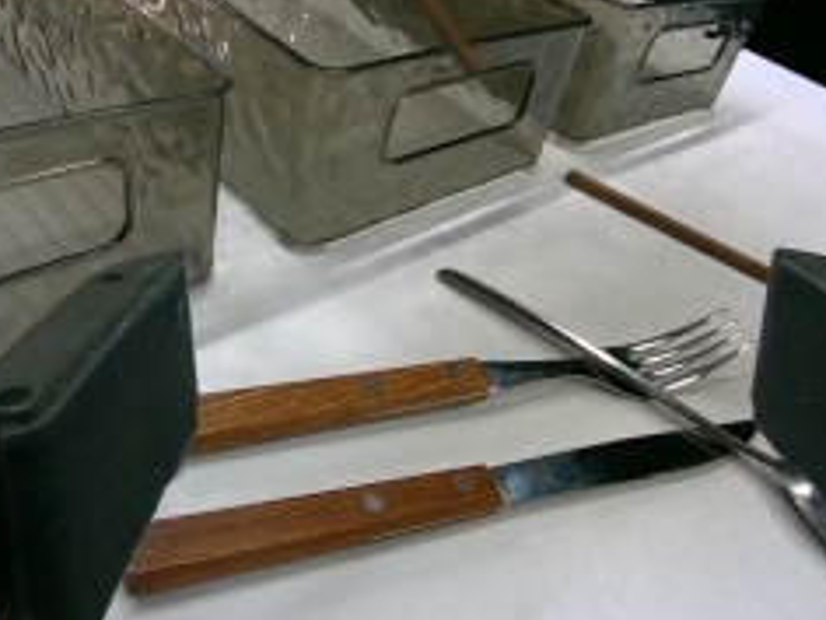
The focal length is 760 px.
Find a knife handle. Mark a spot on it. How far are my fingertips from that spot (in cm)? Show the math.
Where the fingertips would meet: at (480, 288), depth ≈ 11.4 cm
Knife handle: at (208, 544), depth ≈ 18.3 cm
Ahead = object depth − fingertip depth = 18.3 − 11.4 = 6.9 cm
Right of the fingertips ≈ -6.0 cm
Down from the fingertips ≈ 6.6 cm
Distance = √(ahead² + right² + down²) = √(6.9² + (-6.0)² + 6.6²) = 11.3 cm
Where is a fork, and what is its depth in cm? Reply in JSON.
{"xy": [295, 408], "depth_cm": 21.8}
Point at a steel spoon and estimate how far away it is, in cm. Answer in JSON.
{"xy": [593, 352], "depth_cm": 26.7}
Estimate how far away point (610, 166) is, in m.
0.393
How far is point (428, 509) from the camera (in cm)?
20.2
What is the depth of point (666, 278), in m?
0.325
